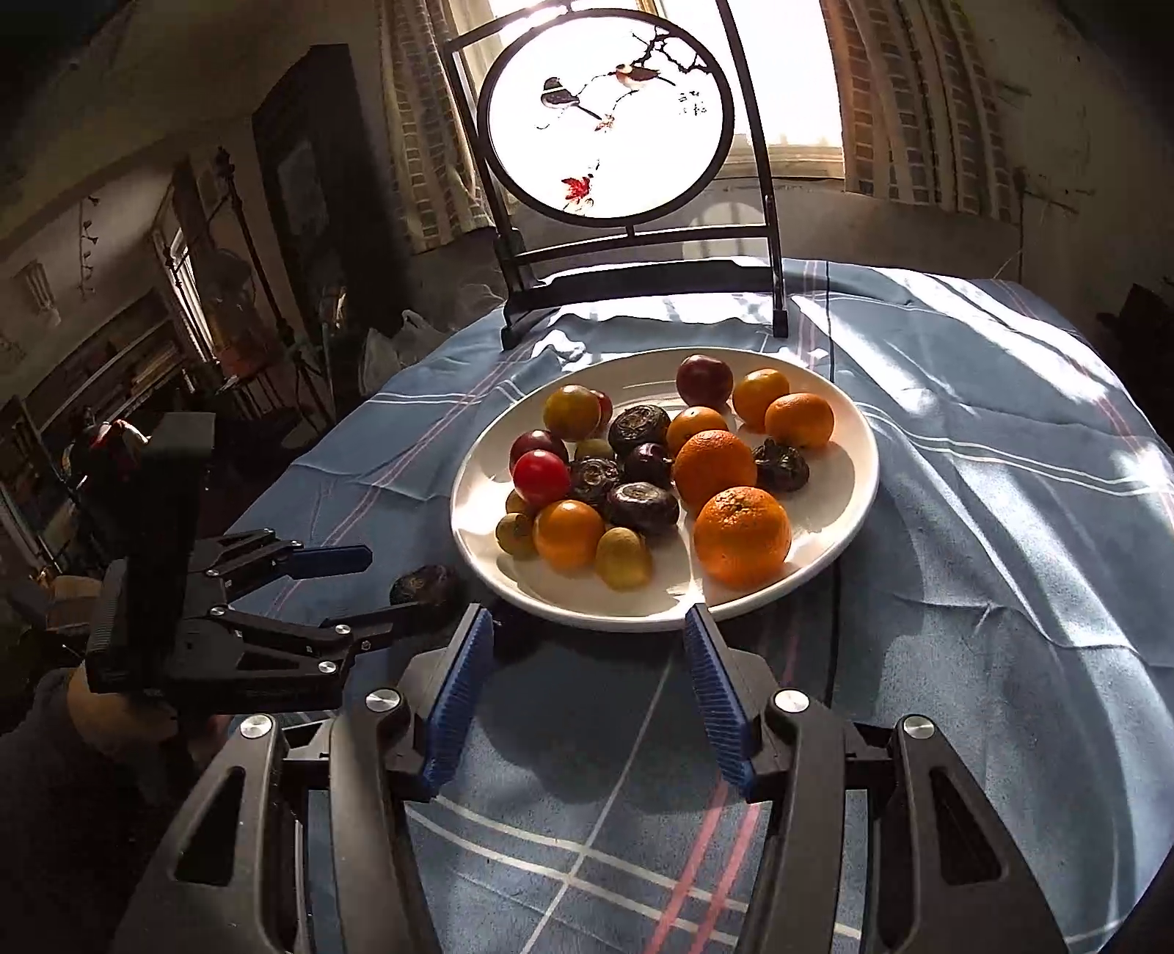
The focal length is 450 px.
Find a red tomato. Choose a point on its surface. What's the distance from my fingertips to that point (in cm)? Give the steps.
Where the fingertips would meet: at (594, 624), depth ≈ 12.9 cm
Red tomato: at (540, 475), depth ≈ 23.9 cm
Ahead = object depth − fingertip depth = 23.9 − 12.9 = 11.0 cm
Right of the fingertips ≈ -2.8 cm
Down from the fingertips ≈ -5.0 cm
Total distance = √(ahead² + right² + down²) = √(11.0² + (-2.8)² + (-5.0)²) = 12.4 cm
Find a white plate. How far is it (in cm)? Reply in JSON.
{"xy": [829, 508], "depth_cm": 21.2}
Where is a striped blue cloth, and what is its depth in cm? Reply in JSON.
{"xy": [596, 763], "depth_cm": 16.0}
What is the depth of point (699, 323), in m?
0.495
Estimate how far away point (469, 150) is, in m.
0.972
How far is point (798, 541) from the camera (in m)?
0.208
